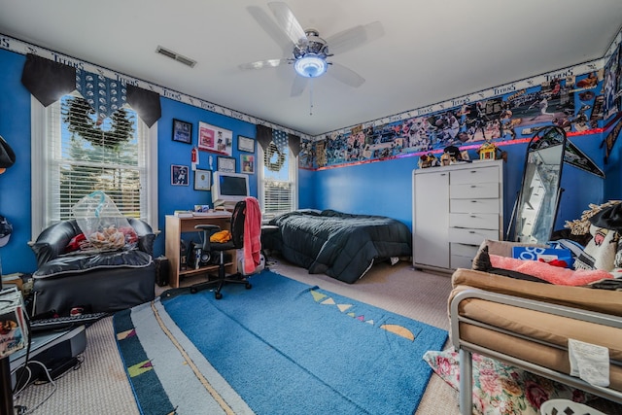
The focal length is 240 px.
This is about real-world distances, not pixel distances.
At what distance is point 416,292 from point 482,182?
156 centimetres

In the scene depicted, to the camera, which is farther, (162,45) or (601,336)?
(162,45)

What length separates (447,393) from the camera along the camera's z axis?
1193 mm

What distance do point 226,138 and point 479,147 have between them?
3.69m

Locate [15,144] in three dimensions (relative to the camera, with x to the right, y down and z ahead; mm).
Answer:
(-2736, -584, 2174)

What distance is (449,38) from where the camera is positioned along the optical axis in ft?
7.03

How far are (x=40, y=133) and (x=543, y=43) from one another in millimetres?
4893

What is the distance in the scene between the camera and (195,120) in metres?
3.38

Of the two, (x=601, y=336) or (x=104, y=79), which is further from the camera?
(x=104, y=79)

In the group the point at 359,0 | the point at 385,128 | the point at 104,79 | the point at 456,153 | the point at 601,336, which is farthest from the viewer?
the point at 385,128

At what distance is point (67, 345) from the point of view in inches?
53.6

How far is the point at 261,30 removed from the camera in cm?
204

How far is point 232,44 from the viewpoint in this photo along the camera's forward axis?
7.32 ft

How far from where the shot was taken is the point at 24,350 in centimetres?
119

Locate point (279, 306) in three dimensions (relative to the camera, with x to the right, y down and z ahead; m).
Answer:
(-0.29, 0.90, 2.14)

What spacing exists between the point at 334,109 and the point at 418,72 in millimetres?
1361

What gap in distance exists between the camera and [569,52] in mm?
2363

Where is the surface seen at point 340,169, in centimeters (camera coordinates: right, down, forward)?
(61, -78, 485)

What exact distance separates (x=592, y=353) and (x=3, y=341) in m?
1.67

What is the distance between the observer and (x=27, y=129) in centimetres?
223

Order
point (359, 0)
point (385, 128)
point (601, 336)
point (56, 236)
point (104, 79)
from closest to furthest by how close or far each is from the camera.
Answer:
point (601, 336)
point (359, 0)
point (56, 236)
point (104, 79)
point (385, 128)

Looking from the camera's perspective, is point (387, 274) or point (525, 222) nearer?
point (525, 222)

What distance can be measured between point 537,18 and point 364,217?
2959mm
